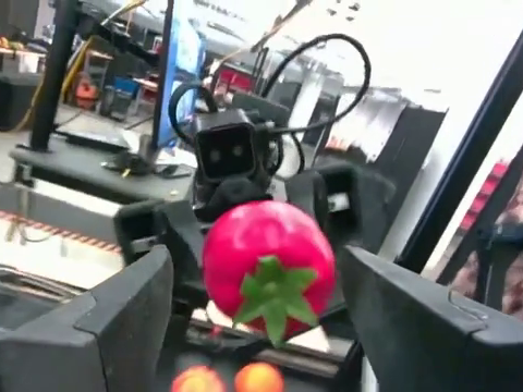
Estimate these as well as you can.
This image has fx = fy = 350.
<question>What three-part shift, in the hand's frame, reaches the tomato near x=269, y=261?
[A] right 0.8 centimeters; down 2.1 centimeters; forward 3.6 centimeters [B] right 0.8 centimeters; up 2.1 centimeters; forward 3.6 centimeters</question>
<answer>[A] right 0.8 centimeters; down 2.1 centimeters; forward 3.6 centimeters</answer>
